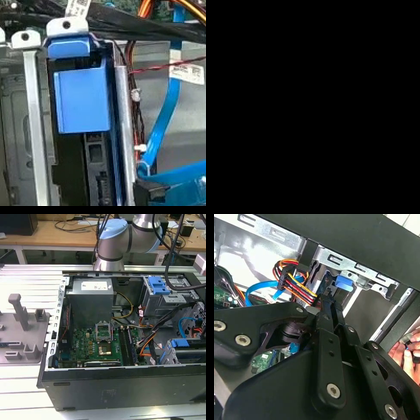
Input: In three-dimensional space, how far apart are the point at (107, 199) and the disk @ (73, 97)? Measure in millimeters. Return JSON.
Output: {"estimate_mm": 47}
Input: Work out how far the point at (138, 1) is from the point at (136, 135). Measure in millimeters. Return JSON.
Output: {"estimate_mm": 104}
Input: Please identify which of the point at (138, 1) and the point at (107, 199) is nearest the camera. Return JSON.
Output: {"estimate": "point at (107, 199)"}
